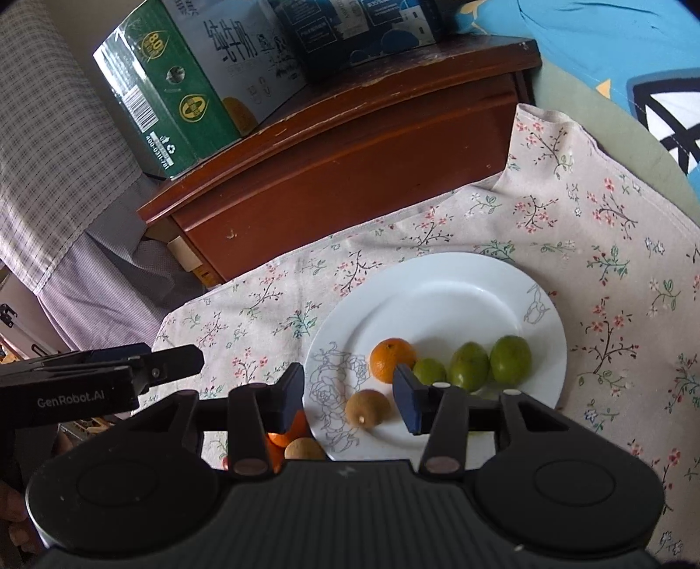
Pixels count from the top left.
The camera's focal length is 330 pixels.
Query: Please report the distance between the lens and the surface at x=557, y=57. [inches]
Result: Its depth is about 7.2 in.
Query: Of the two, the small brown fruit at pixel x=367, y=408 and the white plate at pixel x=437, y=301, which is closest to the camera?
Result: The closer one is the small brown fruit.
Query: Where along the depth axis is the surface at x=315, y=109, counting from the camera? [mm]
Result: Estimated at 269 mm.
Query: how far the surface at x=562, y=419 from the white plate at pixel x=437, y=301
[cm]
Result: Approximately 20.9 cm.
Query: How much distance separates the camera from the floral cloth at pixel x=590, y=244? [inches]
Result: Approximately 9.0 in.
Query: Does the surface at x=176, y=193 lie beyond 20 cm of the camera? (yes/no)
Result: yes
